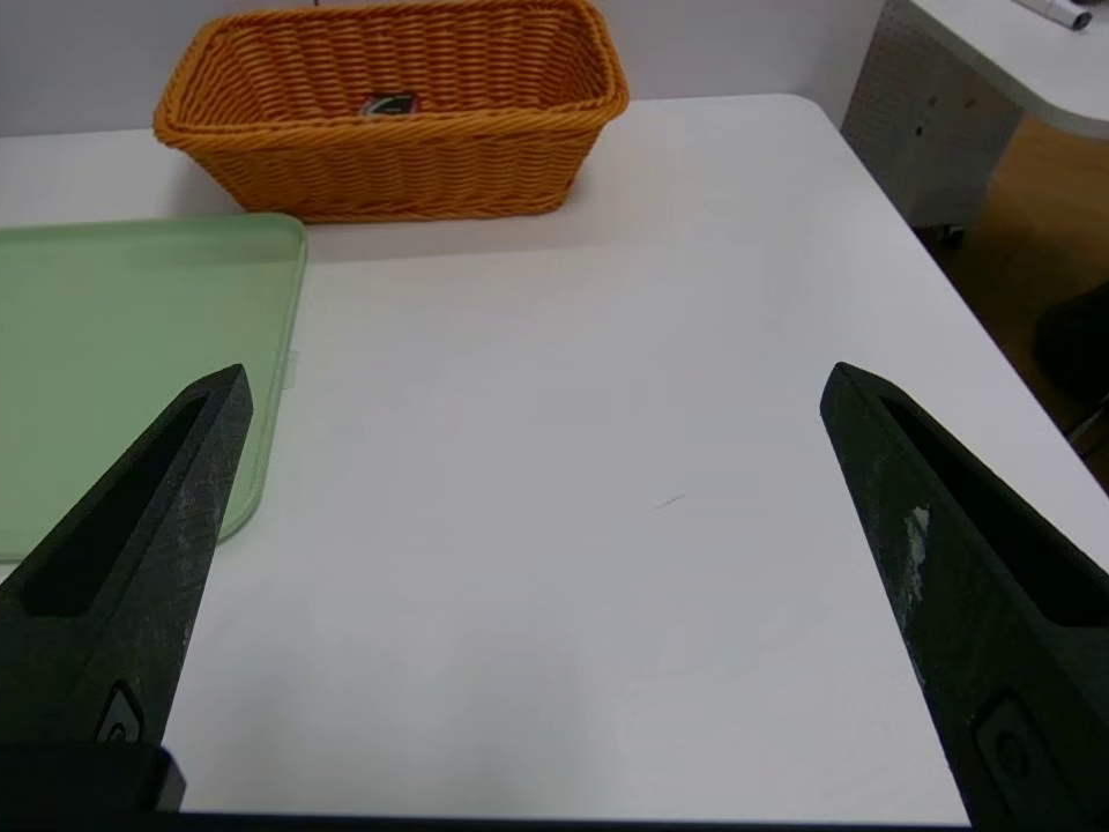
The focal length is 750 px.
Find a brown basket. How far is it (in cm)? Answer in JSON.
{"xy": [506, 67], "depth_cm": 57.8}
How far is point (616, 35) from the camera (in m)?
0.586
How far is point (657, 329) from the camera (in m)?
0.433
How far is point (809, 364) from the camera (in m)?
0.410
